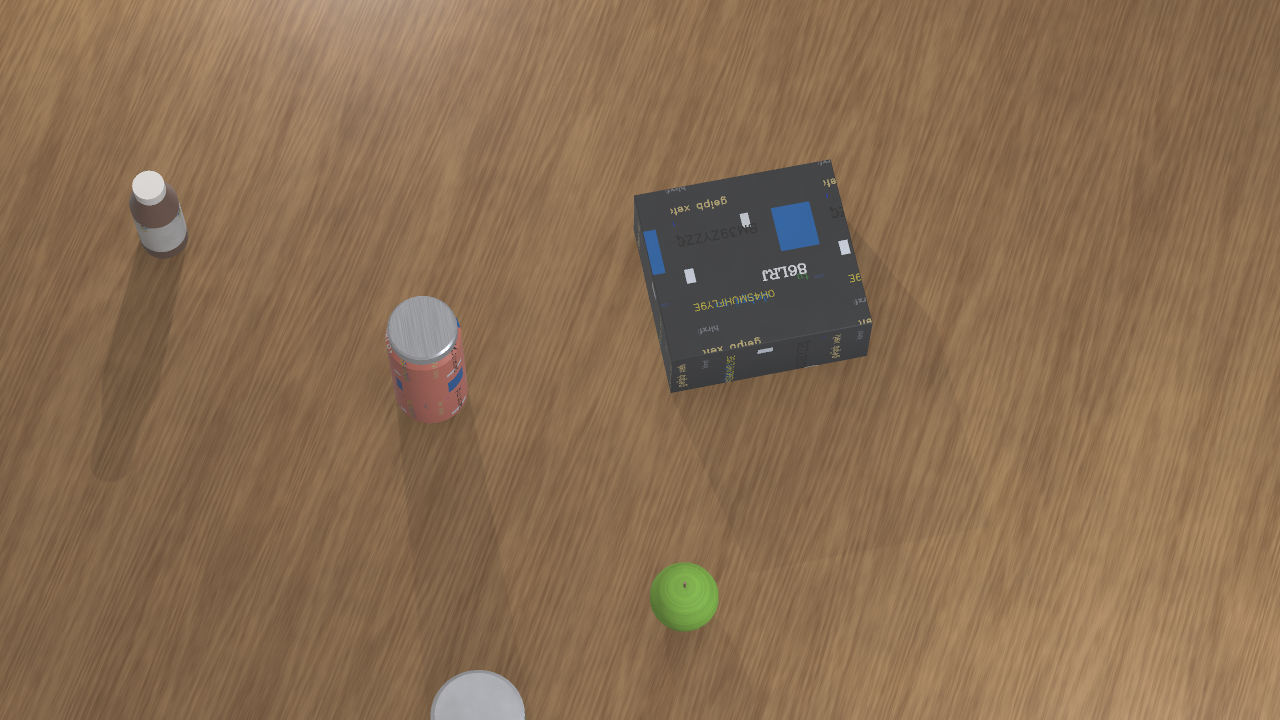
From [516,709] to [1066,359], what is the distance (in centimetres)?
63.1

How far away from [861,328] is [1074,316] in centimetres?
22.6

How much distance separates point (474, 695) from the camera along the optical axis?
284.6cm

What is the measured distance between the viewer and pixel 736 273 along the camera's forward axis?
9.721ft

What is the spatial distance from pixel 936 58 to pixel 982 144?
10.4 centimetres

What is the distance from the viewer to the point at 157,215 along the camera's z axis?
297.6cm

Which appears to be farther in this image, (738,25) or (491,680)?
(738,25)

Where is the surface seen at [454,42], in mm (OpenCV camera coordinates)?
(-185, -317, 3148)

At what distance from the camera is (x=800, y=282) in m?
2.959

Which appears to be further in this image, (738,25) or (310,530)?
(738,25)

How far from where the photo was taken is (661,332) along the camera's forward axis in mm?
2977

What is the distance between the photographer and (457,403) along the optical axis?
2.967 m

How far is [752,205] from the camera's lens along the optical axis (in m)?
2.991

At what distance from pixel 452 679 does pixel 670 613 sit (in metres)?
0.206

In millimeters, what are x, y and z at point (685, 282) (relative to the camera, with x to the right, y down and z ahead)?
(43, -73, 2959)

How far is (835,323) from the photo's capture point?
9.656 ft
